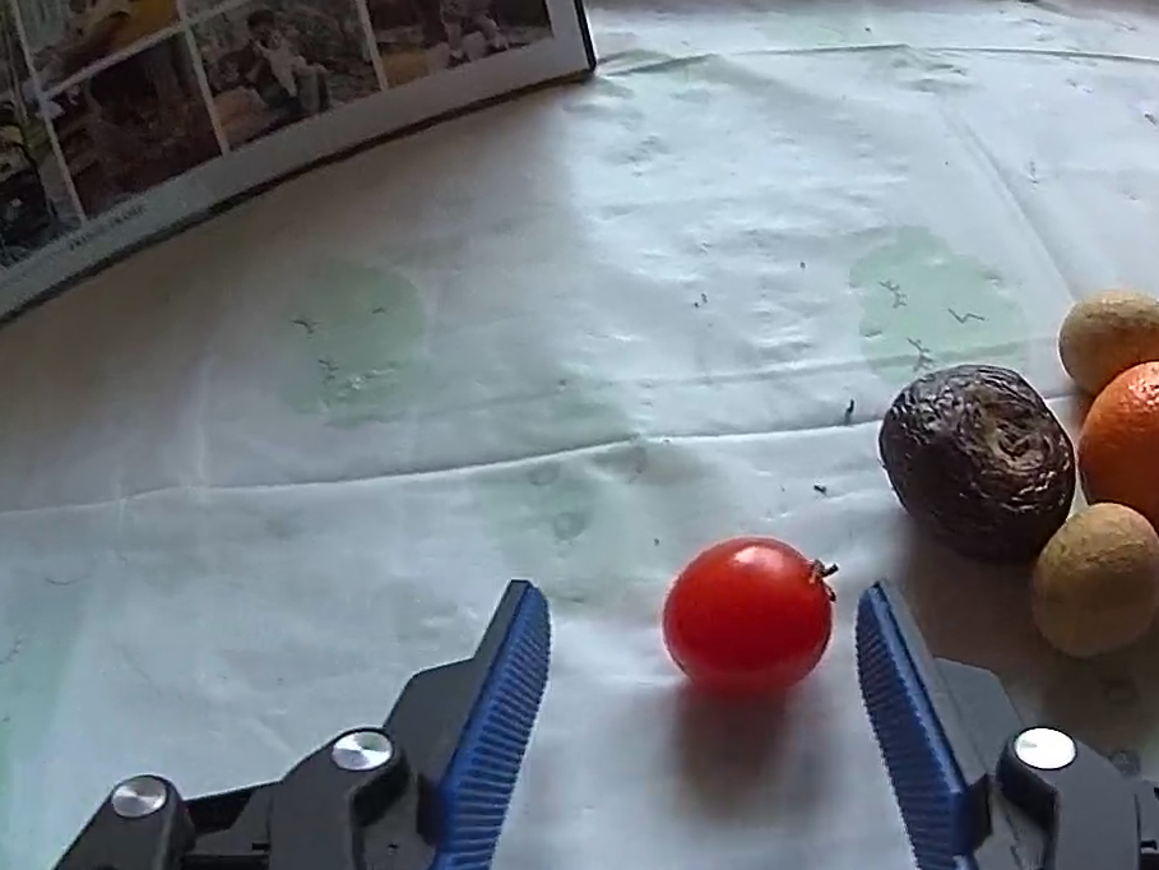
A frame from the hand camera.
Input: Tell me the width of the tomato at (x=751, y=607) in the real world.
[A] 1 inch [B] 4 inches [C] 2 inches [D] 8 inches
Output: A
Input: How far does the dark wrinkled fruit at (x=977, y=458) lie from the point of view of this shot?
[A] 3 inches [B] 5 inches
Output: B
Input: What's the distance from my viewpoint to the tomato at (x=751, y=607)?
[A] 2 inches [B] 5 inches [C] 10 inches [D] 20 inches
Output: B
